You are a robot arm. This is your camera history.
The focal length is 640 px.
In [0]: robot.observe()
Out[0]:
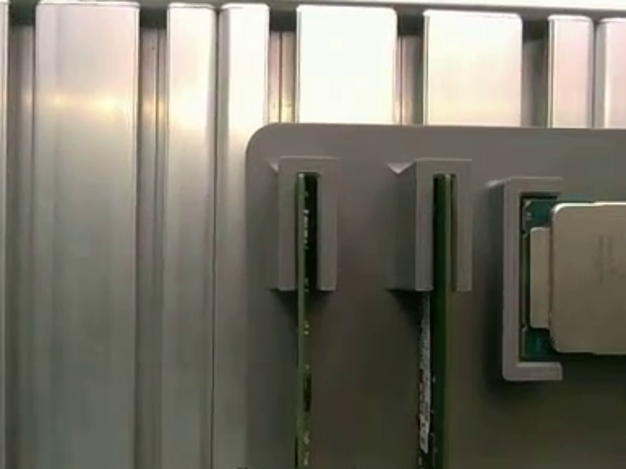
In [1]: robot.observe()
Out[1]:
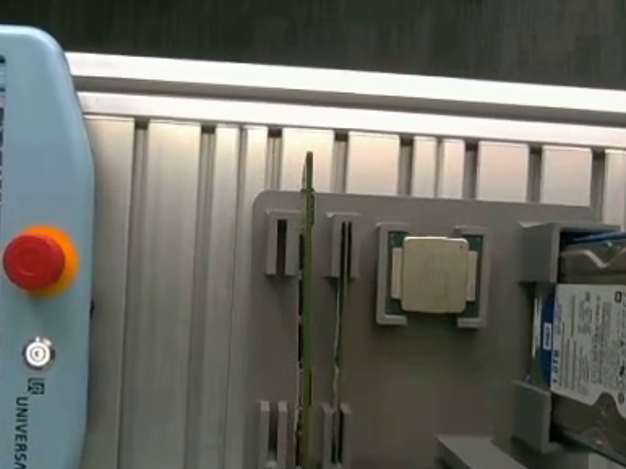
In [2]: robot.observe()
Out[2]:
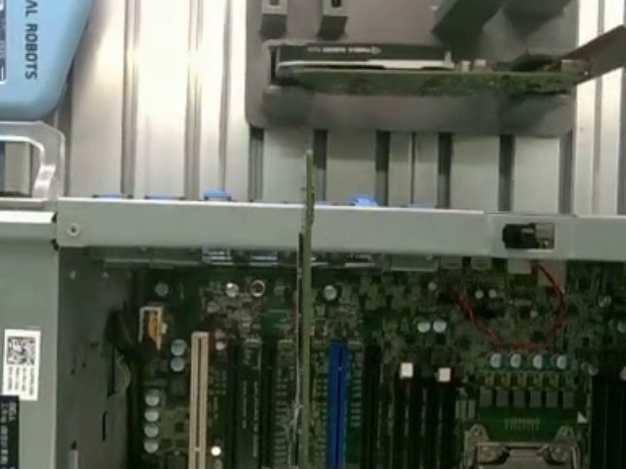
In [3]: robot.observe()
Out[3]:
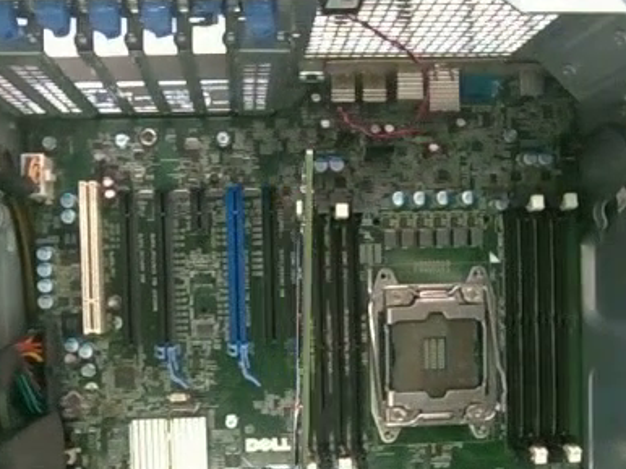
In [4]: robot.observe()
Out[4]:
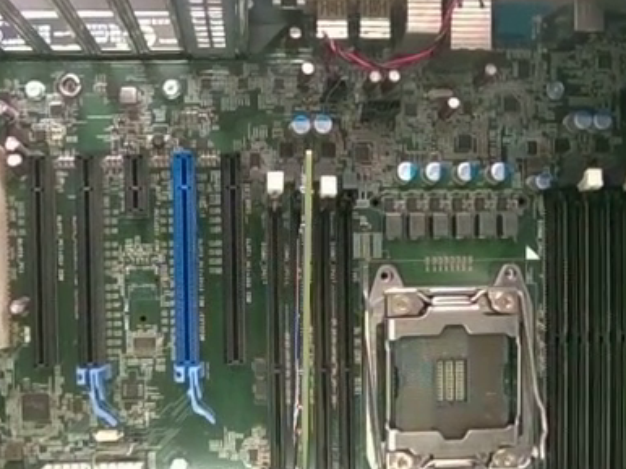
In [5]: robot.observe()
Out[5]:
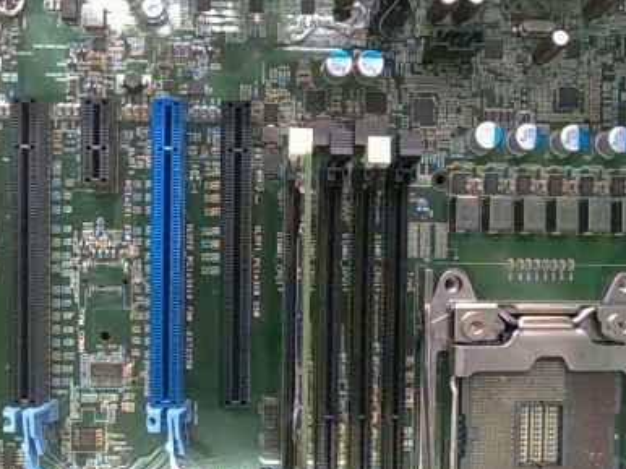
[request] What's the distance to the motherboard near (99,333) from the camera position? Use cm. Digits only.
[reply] 18.9
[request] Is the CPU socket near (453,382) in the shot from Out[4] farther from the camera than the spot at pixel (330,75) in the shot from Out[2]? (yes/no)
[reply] no
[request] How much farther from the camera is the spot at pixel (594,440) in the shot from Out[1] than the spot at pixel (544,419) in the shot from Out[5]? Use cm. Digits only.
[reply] 10.8
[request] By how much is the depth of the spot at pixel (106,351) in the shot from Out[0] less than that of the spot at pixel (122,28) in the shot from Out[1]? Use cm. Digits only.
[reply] 103.9
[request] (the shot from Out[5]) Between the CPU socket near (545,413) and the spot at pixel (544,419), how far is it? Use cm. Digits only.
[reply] 0.2
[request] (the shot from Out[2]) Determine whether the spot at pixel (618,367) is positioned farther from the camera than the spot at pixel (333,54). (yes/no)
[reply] yes
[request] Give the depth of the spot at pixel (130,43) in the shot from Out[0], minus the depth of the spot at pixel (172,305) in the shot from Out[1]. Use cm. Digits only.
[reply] -17.7
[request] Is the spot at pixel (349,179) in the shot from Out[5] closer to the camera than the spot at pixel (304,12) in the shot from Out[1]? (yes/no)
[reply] yes
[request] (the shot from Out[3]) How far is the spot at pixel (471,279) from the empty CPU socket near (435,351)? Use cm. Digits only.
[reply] 4.8
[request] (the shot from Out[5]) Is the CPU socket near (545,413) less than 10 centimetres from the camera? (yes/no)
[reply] no
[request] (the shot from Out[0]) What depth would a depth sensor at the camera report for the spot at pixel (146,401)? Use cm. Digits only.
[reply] 19.3
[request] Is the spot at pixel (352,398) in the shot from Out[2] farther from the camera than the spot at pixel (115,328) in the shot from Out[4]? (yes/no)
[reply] yes
